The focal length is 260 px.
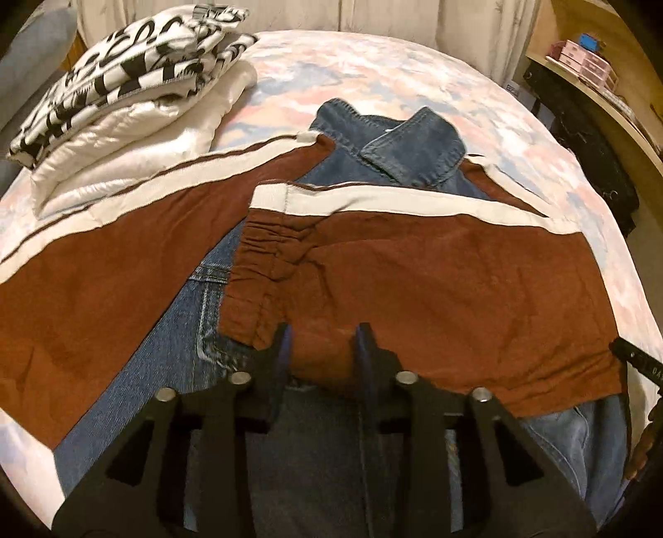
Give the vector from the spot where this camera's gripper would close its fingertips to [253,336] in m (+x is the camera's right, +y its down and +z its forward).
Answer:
(-0.039, 0.005, 0.000)

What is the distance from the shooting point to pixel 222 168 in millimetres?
211

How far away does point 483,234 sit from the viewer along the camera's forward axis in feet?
0.62

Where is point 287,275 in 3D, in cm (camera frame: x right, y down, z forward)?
(-2.3, 0.7, 15.0)

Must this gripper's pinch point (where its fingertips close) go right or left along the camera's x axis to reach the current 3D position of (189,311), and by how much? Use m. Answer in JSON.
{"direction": "left", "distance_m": 0.084}

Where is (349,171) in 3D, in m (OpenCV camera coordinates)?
(0.021, -0.081, 0.217)

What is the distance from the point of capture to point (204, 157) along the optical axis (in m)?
0.22

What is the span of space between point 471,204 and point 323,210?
0.468 feet

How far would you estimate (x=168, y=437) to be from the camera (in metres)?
0.05

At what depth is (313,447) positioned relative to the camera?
11.1cm

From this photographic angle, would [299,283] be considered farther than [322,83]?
No

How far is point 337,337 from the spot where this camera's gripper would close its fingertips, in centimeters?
0.8

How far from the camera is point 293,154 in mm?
225

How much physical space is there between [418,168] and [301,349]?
20.3 cm

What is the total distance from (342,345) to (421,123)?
11.10 inches

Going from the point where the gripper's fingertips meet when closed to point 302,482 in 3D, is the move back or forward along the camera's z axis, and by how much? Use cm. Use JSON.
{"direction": "back", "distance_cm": 3.2}

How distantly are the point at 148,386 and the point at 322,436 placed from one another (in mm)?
105

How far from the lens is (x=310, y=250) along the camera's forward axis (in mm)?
161

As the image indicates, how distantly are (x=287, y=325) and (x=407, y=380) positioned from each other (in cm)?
6.1

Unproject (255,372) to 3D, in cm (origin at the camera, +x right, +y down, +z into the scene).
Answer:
(-2.5, 3.9, 8.3)

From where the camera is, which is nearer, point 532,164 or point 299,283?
point 299,283

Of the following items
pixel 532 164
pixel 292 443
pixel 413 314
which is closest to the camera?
pixel 292 443

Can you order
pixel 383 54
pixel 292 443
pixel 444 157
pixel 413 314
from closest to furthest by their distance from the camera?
pixel 292 443 < pixel 413 314 < pixel 444 157 < pixel 383 54

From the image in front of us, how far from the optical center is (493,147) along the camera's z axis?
1.095ft

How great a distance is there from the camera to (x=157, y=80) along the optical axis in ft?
0.47

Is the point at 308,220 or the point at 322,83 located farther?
the point at 322,83

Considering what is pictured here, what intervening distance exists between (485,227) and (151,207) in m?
0.29
